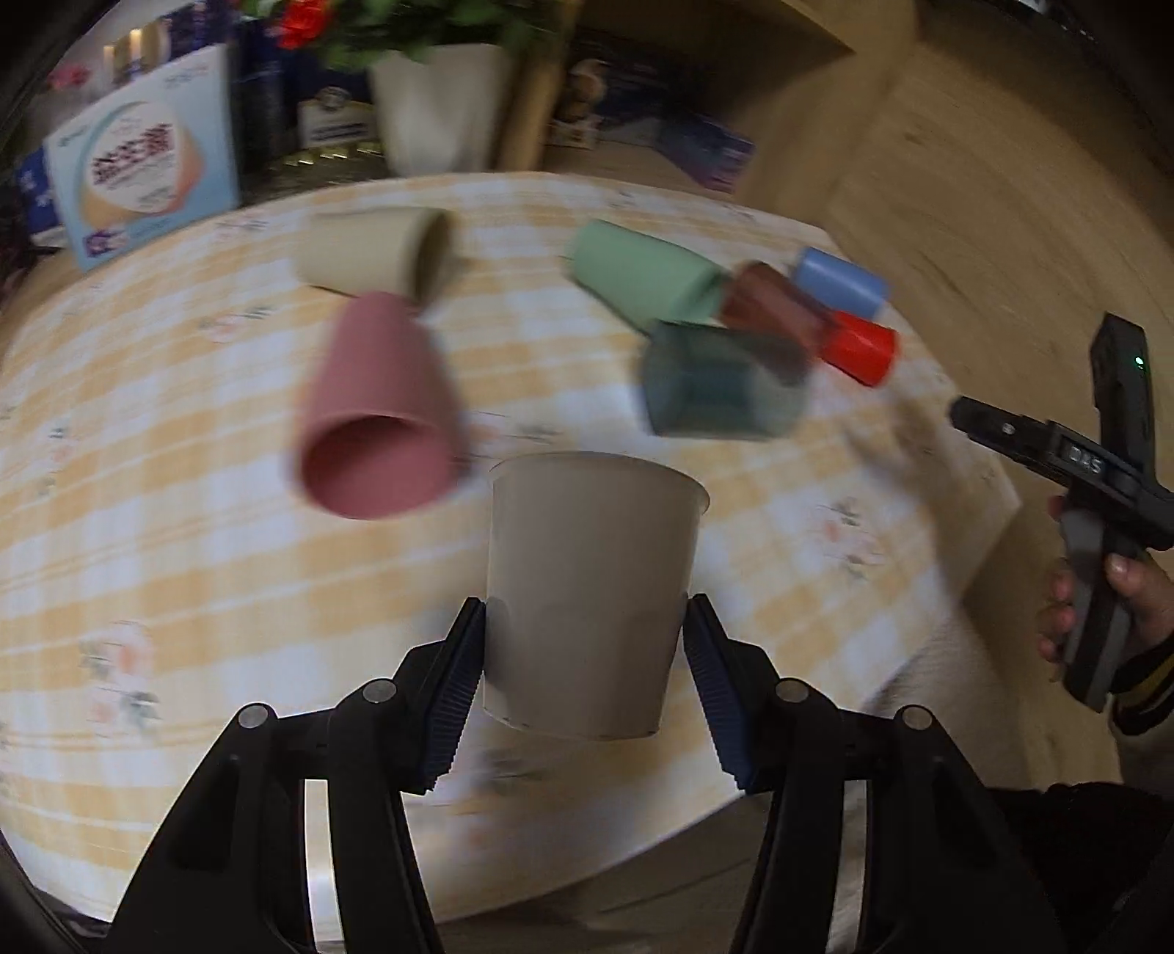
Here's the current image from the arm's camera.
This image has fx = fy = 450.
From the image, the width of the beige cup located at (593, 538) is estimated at 0.050 m.
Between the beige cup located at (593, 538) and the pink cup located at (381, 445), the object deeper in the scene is the pink cup.
